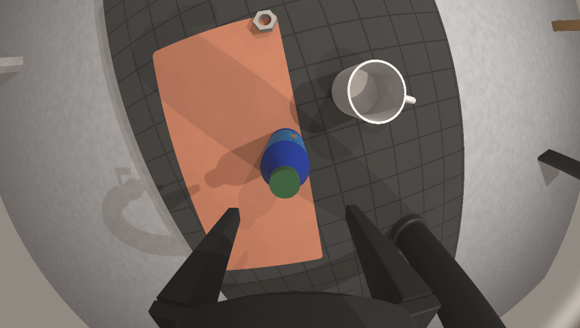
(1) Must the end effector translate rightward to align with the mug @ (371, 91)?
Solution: Yes
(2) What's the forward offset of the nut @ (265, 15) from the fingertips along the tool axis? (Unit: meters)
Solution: 0.230 m ahead.
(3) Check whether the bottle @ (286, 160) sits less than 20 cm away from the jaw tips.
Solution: Yes
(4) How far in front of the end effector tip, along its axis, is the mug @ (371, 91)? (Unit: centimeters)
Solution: Roughly 24.2 cm ahead of the tips.
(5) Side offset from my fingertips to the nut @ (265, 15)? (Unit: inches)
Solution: 1.6 in left.
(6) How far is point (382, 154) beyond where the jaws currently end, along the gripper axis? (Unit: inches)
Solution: Around 9.8 in forward.
